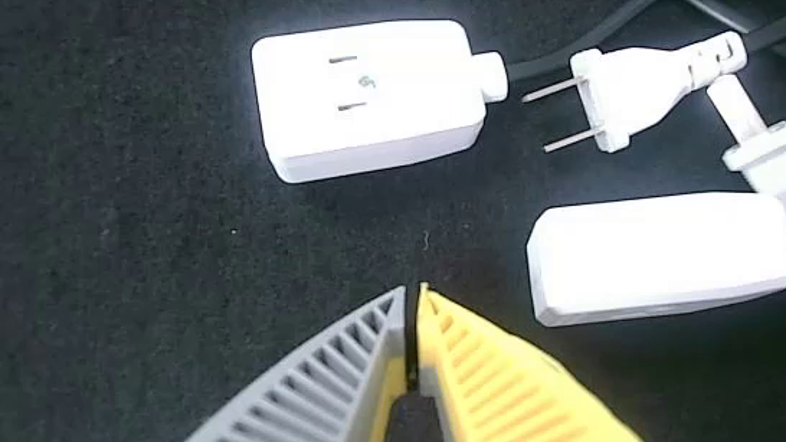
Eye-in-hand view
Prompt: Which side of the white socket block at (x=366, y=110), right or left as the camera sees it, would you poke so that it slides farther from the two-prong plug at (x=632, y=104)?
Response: right

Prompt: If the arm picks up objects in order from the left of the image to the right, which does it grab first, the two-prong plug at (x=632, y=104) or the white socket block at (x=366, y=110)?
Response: the white socket block

